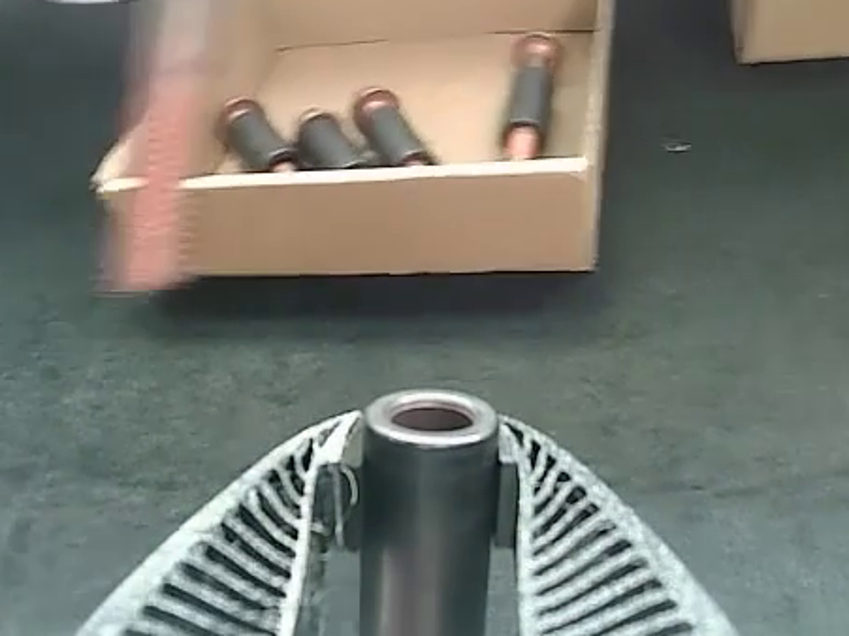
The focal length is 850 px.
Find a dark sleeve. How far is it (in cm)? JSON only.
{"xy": [428, 527], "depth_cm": 11.5}
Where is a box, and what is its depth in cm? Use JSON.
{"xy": [396, 215], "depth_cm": 26.2}
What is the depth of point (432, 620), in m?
0.120
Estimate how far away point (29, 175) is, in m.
0.409
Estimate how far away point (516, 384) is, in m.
0.254
